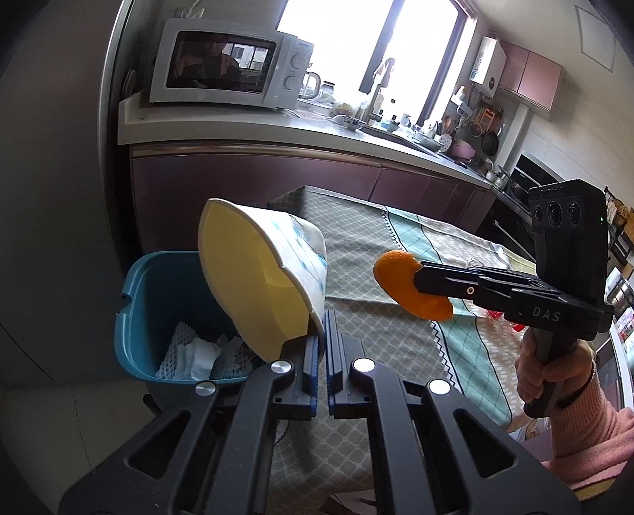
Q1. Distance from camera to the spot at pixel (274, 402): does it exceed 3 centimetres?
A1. yes

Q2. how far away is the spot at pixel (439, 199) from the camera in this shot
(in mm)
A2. 1146 millimetres

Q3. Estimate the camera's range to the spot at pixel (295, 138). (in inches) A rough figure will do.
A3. 21 inches

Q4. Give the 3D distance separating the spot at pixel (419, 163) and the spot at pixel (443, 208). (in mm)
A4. 514 millimetres

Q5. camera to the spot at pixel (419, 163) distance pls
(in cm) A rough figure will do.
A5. 85 centimetres

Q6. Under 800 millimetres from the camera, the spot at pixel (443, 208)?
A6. no

